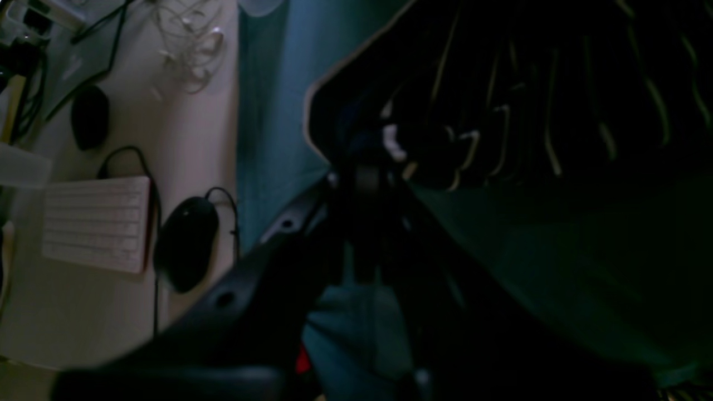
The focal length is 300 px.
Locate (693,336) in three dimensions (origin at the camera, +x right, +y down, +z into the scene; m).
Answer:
(0.177, 0.071, 0.158)

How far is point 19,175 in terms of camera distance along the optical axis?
0.513 metres

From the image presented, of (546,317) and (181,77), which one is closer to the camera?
(546,317)

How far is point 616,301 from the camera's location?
17.5cm

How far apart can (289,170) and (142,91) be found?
0.353 meters

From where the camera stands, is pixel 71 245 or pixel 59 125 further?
pixel 59 125

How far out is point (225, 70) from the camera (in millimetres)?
380

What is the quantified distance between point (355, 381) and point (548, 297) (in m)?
0.150

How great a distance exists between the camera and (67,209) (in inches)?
18.98

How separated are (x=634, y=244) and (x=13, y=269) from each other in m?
0.946

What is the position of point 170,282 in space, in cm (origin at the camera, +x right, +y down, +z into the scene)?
(-20.8, 8.5, 32.7)

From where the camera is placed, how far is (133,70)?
19.55 inches

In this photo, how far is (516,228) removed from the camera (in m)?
0.204

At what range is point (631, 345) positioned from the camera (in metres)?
0.170

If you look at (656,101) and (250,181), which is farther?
(250,181)

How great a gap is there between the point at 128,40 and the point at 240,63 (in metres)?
0.329

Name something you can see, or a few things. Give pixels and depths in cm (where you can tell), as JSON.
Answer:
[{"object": "table", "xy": [273, 111], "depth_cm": 32.3}, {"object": "keyboard", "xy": [98, 222], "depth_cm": 43.1}, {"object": "t-shirt", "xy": [502, 84]}]

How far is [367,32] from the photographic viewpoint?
0.940 feet
